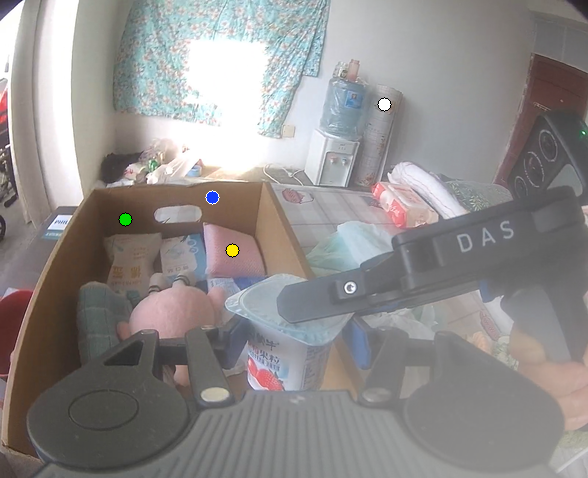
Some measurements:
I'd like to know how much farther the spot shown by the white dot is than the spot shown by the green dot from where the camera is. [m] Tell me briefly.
Close to 1.291 meters.
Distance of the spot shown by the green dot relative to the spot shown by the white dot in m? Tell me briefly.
Estimated: 1.846 meters.
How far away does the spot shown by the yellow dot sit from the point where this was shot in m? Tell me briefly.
Around 0.377 meters.
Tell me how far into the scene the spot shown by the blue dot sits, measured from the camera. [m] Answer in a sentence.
It's roughly 0.402 meters from the lens.
